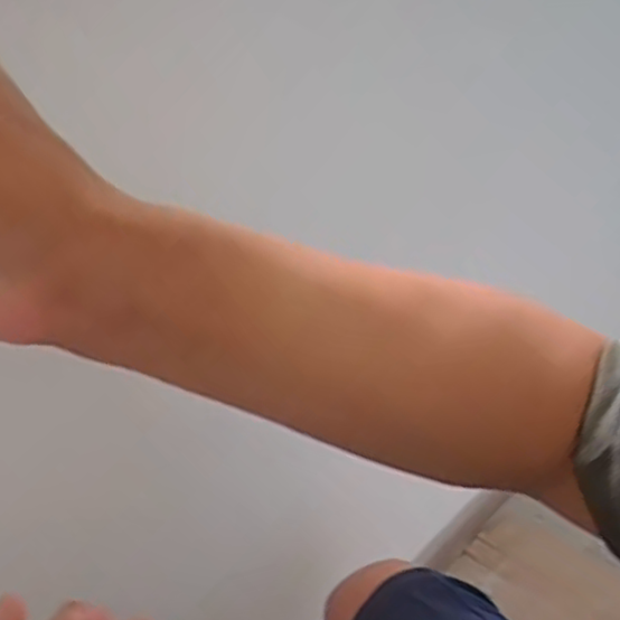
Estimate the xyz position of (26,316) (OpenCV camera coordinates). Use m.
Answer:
(-0.087, 0.002, 0.222)

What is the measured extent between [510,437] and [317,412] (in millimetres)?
80

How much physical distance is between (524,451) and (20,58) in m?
0.531

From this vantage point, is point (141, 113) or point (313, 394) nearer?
point (313, 394)

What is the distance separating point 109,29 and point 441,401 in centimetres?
46.0

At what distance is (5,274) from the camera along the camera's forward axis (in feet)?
0.681

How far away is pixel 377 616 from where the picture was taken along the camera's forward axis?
60.6 centimetres

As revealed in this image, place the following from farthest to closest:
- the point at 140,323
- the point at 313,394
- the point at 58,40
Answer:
the point at 58,40, the point at 313,394, the point at 140,323

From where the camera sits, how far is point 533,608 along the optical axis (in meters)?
0.978

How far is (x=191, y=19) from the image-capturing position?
601 mm

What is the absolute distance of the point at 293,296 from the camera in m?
0.265

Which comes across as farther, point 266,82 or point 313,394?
point 266,82

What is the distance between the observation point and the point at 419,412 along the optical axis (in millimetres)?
299

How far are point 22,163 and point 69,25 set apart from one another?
46.4 centimetres

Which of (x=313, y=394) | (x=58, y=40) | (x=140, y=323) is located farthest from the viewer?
(x=58, y=40)

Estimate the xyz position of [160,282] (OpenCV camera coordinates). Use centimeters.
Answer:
(-4.7, -0.9, 23.3)

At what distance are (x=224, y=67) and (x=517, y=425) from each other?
1.415 feet

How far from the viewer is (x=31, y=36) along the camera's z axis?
616 millimetres

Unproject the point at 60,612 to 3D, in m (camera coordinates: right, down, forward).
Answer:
(-0.118, 0.144, 0.331)

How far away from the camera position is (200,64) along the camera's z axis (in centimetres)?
62.7

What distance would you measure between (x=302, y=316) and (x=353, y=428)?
0.058 m

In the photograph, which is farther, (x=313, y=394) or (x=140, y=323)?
(x=313, y=394)

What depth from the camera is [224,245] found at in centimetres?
24.3
